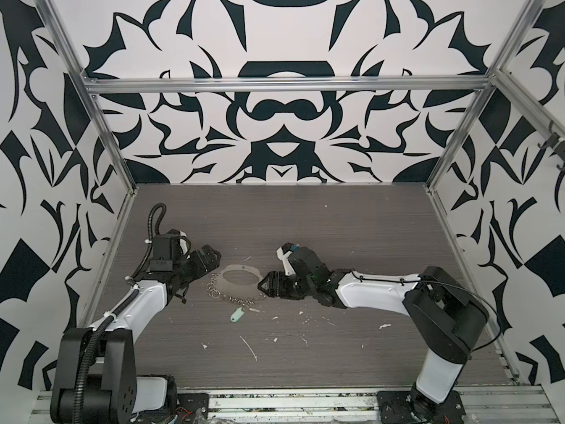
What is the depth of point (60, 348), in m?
0.437
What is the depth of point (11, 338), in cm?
69.8
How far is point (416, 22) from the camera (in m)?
0.832
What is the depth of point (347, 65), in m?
0.930
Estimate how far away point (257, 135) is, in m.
1.116
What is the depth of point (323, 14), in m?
0.818
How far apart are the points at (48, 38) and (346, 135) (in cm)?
91.0
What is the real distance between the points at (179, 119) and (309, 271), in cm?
67.7
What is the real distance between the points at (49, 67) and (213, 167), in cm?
56.4
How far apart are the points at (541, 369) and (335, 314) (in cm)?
51.1
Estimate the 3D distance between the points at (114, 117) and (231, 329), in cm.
77.7
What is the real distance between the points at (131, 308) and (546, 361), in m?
0.958
